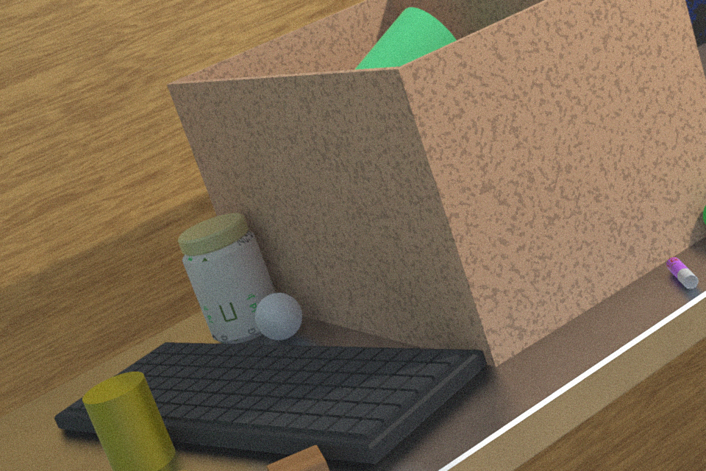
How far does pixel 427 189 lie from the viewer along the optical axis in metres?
0.86

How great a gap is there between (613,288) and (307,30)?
0.43 meters

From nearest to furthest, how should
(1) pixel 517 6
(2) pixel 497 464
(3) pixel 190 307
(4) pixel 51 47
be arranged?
(2) pixel 497 464 → (1) pixel 517 6 → (4) pixel 51 47 → (3) pixel 190 307

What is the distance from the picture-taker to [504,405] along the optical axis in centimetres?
82.8

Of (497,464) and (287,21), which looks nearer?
(497,464)

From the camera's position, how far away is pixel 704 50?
155.5 cm

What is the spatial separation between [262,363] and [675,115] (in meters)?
0.37

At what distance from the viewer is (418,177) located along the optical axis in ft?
2.84

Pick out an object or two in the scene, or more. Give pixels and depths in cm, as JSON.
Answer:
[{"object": "keyboard", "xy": [296, 395], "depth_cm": 91.4}, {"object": "cylinder", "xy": [129, 423], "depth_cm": 90.0}]

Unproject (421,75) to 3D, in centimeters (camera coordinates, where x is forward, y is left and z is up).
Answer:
(83.9, -4.5, 10.5)

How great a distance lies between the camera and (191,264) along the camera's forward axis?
3.588 ft

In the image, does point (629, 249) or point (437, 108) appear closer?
point (437, 108)

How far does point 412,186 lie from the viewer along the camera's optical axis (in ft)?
2.88

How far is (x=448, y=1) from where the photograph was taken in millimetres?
1190

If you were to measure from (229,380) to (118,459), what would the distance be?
0.12m

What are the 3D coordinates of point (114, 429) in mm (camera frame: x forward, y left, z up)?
(901, 168, -137)

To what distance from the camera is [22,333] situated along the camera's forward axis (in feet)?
4.50

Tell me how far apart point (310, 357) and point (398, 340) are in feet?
0.23
